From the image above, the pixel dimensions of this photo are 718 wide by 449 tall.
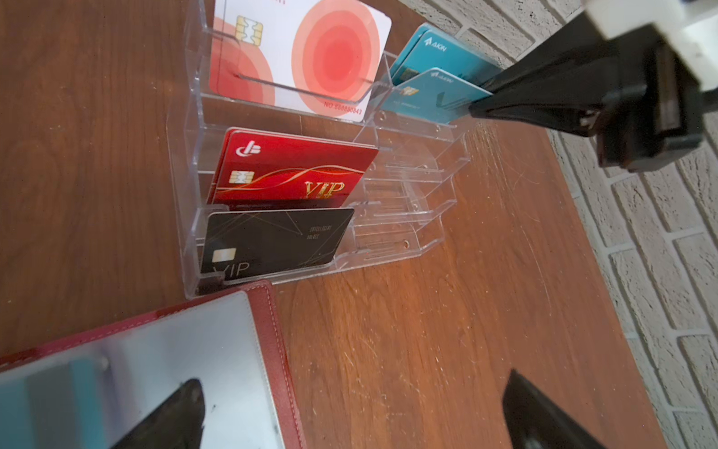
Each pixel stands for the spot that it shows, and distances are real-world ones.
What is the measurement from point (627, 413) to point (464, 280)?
373 millimetres

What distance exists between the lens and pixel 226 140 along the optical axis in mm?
127

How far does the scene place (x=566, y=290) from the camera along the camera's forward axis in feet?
1.506

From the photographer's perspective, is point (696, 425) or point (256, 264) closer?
point (256, 264)

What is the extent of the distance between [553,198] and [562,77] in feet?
1.481

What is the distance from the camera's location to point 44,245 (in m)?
0.138

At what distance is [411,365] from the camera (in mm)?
242

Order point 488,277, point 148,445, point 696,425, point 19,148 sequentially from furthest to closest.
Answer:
point 696,425, point 488,277, point 19,148, point 148,445

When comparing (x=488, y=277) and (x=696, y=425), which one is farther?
(x=696, y=425)

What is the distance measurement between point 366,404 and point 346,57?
20.2cm

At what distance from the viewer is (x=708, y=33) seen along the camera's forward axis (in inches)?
4.77

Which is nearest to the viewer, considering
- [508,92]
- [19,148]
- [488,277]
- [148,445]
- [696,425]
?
[148,445]

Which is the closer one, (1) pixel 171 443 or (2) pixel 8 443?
(1) pixel 171 443

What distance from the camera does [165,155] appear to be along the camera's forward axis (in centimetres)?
18.1

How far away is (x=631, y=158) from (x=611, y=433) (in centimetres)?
41.1

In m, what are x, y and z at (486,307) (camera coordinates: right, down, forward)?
(0.135, 0.082, 0.326)

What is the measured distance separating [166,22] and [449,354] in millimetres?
328

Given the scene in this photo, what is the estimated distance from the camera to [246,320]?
0.536ft

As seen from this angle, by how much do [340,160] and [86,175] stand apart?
0.432 feet

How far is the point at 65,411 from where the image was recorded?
0.387 feet

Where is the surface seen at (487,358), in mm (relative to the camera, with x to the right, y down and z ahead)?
(126, 122, 302)

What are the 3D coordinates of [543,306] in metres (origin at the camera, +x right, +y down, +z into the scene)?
(0.240, 0.099, 0.401)

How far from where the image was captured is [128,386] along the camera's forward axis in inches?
5.13
